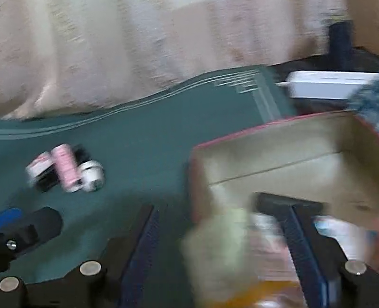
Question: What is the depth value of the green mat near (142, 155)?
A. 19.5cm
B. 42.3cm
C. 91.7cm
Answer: B

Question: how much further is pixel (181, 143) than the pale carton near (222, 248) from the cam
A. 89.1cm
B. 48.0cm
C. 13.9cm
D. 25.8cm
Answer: D

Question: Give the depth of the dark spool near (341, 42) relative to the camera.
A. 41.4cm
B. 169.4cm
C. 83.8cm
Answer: A

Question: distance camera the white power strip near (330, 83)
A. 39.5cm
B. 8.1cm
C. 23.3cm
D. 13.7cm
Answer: A

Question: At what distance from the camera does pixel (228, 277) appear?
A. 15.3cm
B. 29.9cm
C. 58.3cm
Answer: A

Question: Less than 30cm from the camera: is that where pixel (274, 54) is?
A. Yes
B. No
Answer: B

